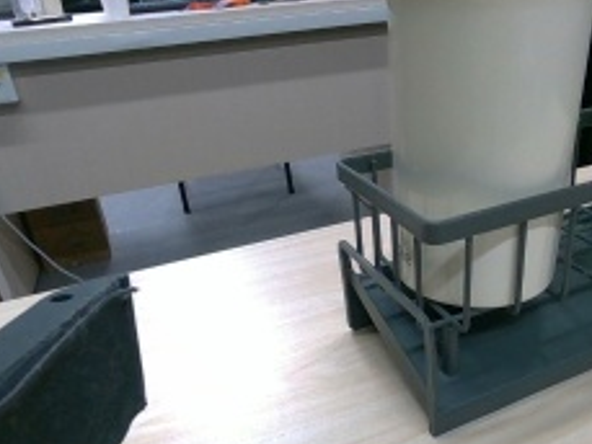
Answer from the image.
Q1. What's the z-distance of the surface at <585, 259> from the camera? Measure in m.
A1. Depth: 0.297 m.

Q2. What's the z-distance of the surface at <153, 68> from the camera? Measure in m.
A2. Depth: 1.413 m.

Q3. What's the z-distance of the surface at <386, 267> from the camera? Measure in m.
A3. Depth: 0.286 m.

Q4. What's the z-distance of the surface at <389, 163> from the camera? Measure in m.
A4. Depth: 0.281 m.

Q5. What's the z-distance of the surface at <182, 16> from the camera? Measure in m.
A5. Depth: 1.387 m.

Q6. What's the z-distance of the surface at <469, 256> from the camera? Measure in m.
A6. Depth: 0.212 m.

